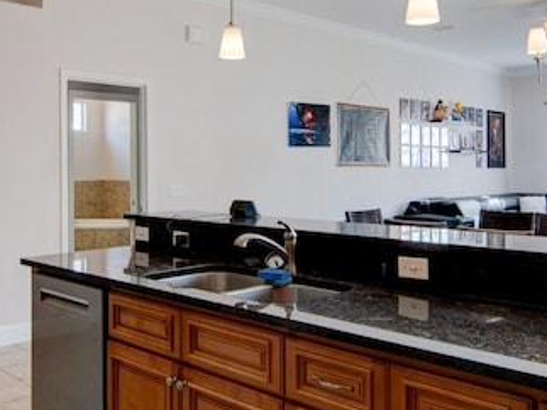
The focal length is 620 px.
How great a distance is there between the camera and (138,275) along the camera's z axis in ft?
8.01

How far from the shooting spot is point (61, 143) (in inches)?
186

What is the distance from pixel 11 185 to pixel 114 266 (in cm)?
232

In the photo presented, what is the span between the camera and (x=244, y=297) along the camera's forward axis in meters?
2.39

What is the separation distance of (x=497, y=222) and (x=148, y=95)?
300 cm

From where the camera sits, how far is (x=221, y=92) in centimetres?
577

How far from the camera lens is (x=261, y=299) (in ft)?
7.94

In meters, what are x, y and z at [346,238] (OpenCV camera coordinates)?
(0.28, 0.12, 2.40)

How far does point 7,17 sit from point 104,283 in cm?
293

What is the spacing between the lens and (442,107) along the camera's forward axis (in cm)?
835

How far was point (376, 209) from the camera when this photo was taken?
7.53 metres

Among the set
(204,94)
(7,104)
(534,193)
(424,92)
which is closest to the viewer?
(7,104)

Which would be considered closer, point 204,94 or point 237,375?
point 237,375

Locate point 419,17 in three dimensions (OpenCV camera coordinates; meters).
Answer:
(0.59, -0.76, 2.49)

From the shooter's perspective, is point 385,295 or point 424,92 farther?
point 424,92

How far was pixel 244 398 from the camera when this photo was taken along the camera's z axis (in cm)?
187

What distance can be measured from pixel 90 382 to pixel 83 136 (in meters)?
2.94

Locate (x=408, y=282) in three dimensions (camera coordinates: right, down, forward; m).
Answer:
(0.47, 0.26, 2.18)

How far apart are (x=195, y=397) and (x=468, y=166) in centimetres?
829

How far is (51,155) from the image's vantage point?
4.71 meters

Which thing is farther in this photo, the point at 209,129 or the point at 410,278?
the point at 209,129

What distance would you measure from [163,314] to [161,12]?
3791 mm

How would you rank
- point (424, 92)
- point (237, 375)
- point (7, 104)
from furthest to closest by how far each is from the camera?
point (424, 92) > point (7, 104) > point (237, 375)
